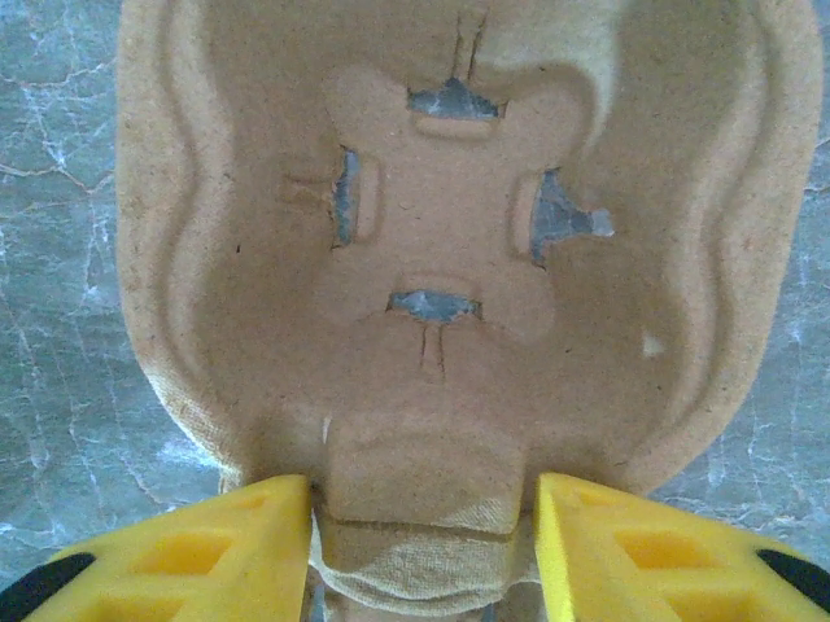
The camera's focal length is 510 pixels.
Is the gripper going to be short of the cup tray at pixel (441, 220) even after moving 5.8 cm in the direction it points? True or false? false
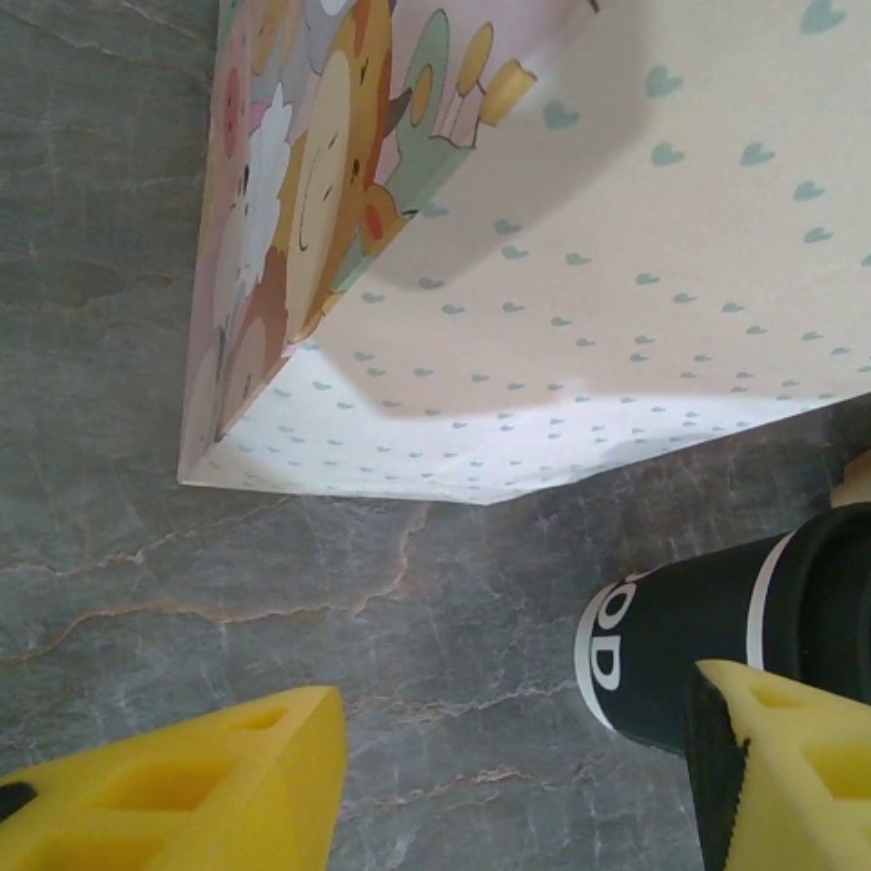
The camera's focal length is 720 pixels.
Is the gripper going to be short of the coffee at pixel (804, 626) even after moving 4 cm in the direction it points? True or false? true
